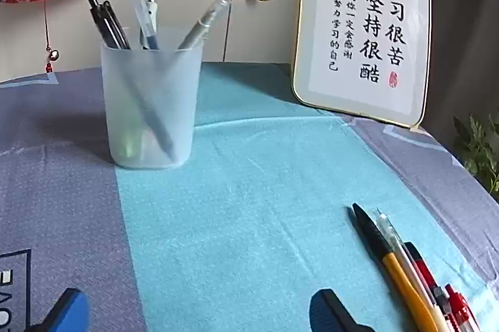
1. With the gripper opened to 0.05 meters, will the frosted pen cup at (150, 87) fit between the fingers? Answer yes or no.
No.
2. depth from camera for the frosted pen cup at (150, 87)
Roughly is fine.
20 centimeters.
